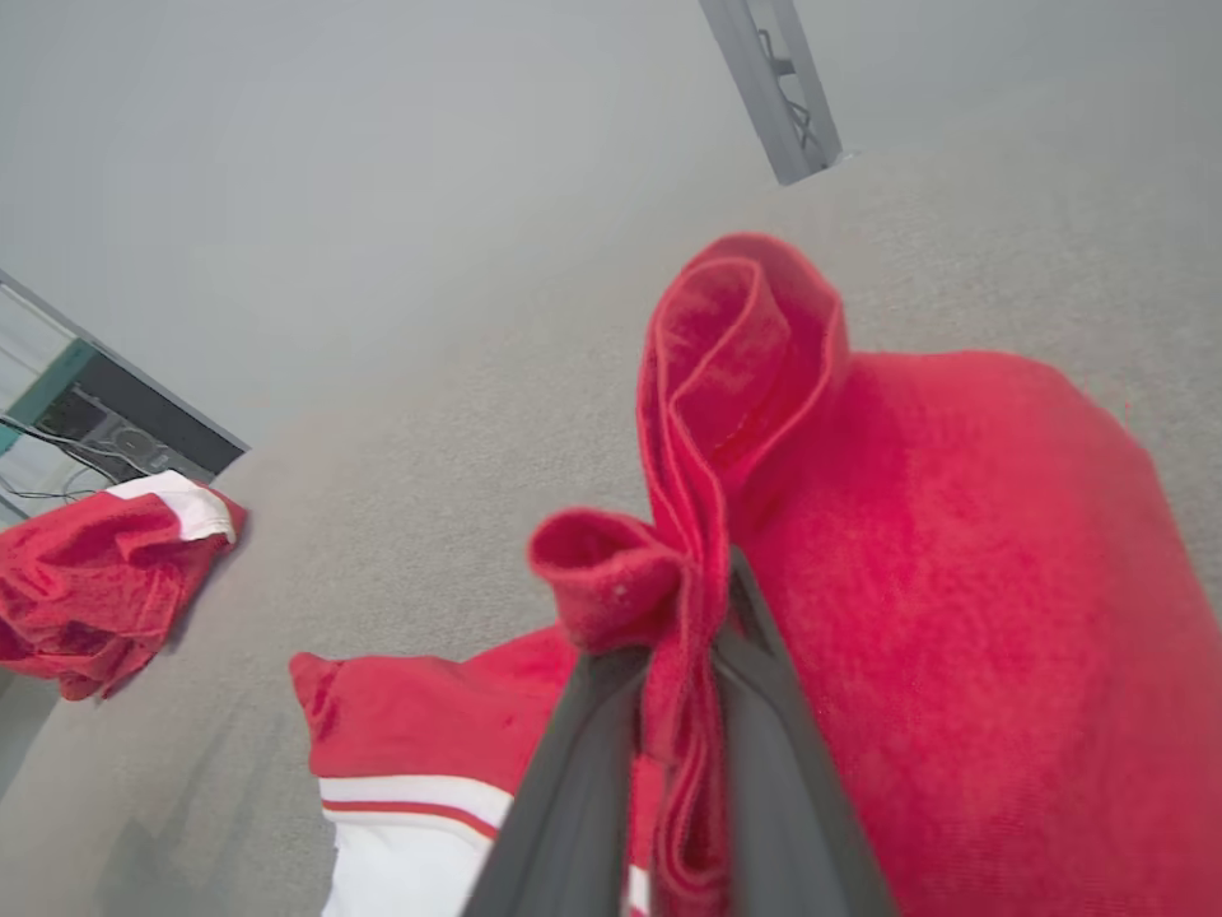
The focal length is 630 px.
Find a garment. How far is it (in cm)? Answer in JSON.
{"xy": [74, 587], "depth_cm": 36.5}
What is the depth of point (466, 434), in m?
0.35
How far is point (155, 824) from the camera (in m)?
0.30
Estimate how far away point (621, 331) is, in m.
0.34
